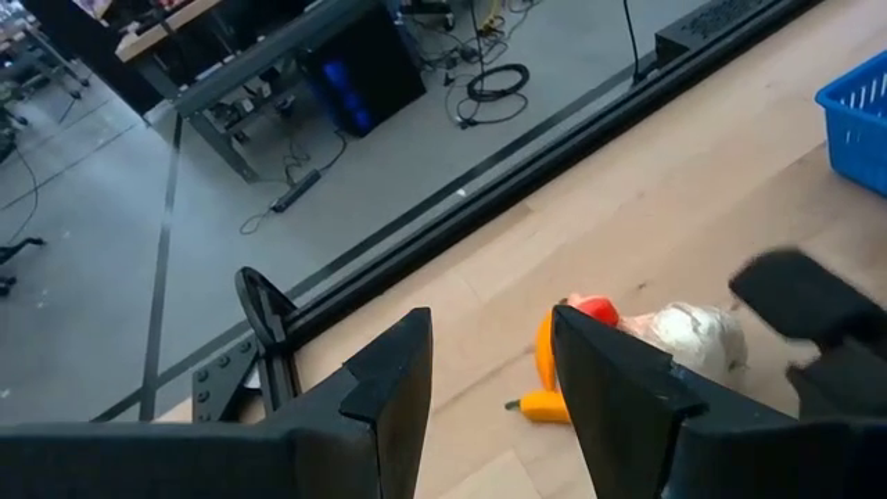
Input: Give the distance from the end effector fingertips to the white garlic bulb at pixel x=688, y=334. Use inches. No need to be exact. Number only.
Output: 6
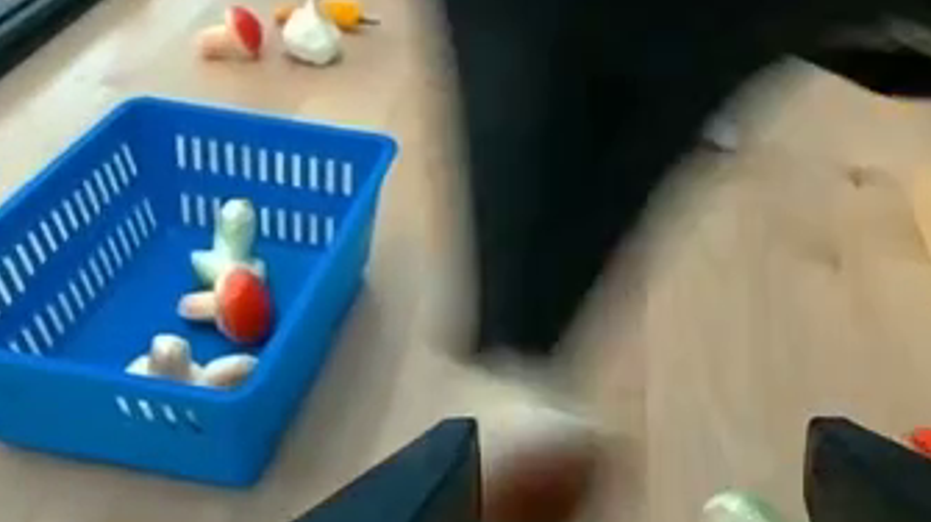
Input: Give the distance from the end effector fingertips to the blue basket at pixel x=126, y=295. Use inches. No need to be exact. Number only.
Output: 12
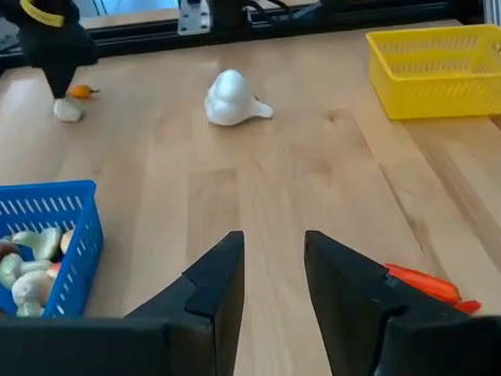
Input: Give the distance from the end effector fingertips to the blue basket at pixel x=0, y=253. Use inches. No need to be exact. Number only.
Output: 10
